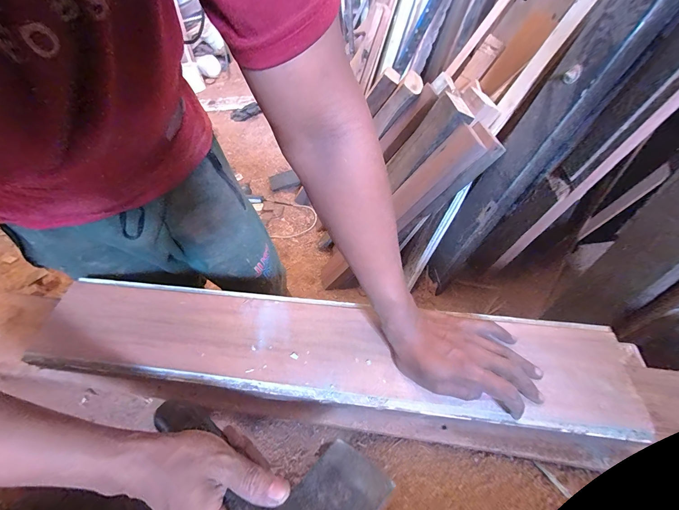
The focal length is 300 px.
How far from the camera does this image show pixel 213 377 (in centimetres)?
38.1

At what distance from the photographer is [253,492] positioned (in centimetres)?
24.1

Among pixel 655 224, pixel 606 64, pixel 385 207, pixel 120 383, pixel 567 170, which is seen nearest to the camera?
pixel 385 207

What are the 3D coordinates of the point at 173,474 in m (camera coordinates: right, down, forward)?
(-0.134, 0.177, 0.241)

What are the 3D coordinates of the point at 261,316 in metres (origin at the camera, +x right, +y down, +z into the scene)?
(-0.111, 0.087, 0.427)

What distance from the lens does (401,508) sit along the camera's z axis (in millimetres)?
329

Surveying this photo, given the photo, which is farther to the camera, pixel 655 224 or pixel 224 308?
pixel 655 224

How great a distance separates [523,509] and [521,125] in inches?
36.41

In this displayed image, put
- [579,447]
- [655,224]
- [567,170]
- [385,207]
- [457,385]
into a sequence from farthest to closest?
[655,224] → [567,170] → [579,447] → [457,385] → [385,207]

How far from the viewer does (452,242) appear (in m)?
1.16

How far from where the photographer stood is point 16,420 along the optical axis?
9.11 inches

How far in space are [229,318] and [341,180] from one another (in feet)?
0.93

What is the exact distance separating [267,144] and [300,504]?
2.64 metres

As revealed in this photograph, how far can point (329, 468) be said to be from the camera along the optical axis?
0.27 meters

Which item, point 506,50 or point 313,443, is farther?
point 506,50

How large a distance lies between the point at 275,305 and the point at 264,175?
72.81 inches

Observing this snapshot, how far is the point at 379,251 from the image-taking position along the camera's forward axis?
302 mm

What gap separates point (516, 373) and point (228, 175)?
533 mm

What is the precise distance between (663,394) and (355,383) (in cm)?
41.6

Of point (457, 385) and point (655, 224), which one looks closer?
point (457, 385)

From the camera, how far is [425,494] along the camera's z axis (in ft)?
1.13

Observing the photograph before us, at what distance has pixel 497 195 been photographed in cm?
88.2

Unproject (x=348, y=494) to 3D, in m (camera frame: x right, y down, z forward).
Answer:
(0.007, 0.199, 0.249)
